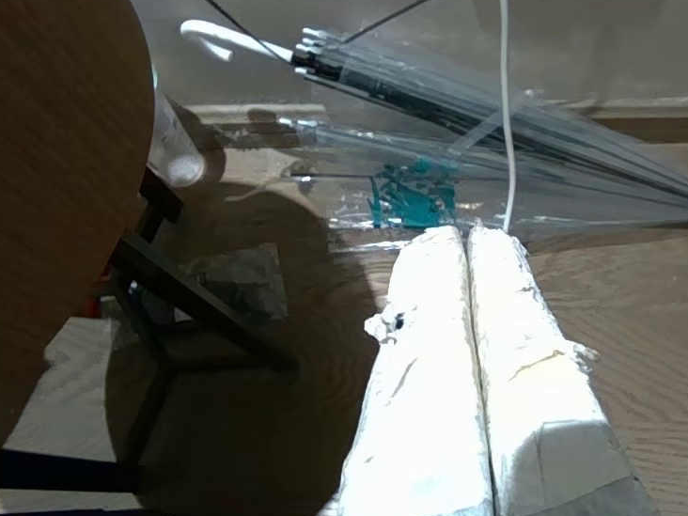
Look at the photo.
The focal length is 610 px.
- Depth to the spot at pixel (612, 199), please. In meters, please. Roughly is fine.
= 0.68
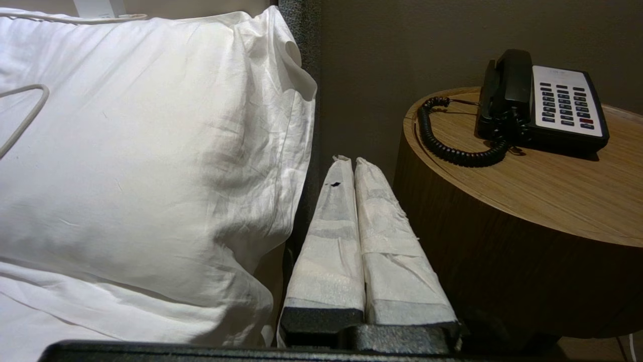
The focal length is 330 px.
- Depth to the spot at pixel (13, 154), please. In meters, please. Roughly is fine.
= 0.28
